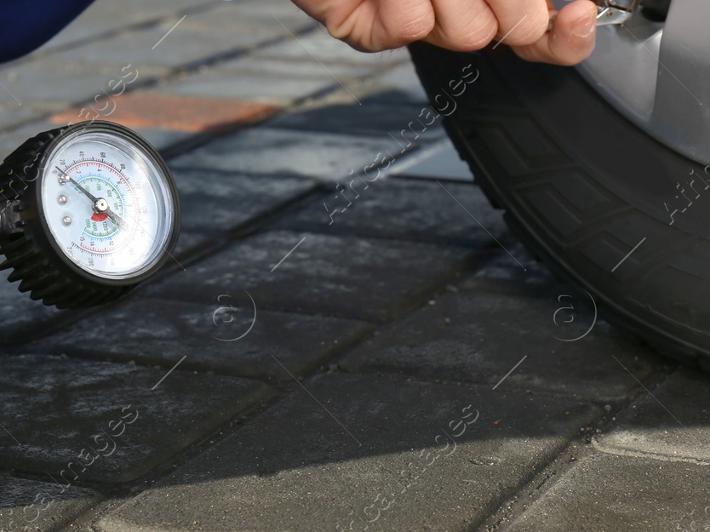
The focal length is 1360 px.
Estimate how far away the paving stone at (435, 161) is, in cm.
235.0
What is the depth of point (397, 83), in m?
2.887
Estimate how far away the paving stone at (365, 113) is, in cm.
268.9
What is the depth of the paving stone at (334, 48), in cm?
321.9
